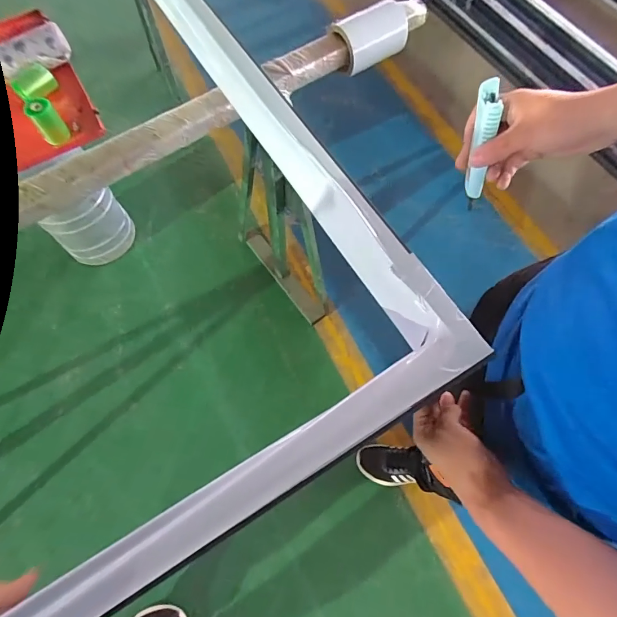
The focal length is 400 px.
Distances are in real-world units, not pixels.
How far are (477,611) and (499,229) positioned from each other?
4.629ft

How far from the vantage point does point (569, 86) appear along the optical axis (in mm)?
1736

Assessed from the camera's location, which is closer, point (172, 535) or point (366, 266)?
point (172, 535)

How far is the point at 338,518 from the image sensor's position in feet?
4.129

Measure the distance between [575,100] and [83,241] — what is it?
148.4 cm

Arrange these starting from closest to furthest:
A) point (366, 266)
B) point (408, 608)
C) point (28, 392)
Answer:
point (366, 266) → point (408, 608) → point (28, 392)

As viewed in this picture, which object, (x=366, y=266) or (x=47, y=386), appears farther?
(x=47, y=386)

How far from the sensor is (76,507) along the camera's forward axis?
1.275m

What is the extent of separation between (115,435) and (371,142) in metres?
1.648

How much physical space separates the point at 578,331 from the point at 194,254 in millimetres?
1405

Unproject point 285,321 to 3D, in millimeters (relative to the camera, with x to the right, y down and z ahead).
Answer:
(-89, 48, 1492)

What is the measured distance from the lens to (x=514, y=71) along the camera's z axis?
6.027 ft

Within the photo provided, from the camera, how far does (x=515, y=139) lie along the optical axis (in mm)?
428

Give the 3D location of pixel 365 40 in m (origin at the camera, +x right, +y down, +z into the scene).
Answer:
(0.118, -0.558, 0.826)

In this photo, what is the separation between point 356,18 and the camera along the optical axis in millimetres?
804

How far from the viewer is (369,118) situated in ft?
6.351

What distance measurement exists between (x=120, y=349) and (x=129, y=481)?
0.455 meters

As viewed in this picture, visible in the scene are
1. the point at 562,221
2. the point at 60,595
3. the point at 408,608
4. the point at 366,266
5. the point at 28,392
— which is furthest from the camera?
the point at 562,221

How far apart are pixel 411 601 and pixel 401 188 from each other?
1.552 meters

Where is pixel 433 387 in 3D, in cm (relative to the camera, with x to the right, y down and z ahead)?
(13.1, 8.3, 41.4)

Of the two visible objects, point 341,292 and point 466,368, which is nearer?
point 466,368

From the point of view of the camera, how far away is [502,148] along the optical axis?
1.445 feet

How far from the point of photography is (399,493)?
1.274m
